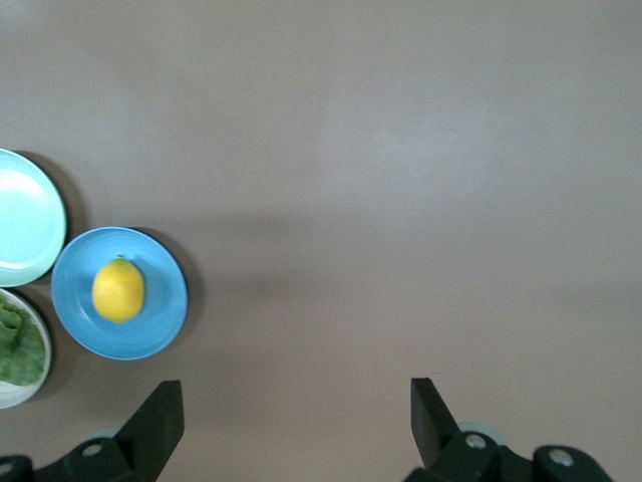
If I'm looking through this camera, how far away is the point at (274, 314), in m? Roughly 0.570 m.
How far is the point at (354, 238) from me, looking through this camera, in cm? That's 54.7 cm.
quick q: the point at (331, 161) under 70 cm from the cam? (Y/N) Y
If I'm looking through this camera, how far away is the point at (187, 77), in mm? Somewhere near 528 mm.
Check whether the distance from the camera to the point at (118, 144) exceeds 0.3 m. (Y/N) Y
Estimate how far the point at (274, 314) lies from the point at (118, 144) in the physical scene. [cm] I get 32.8 cm.
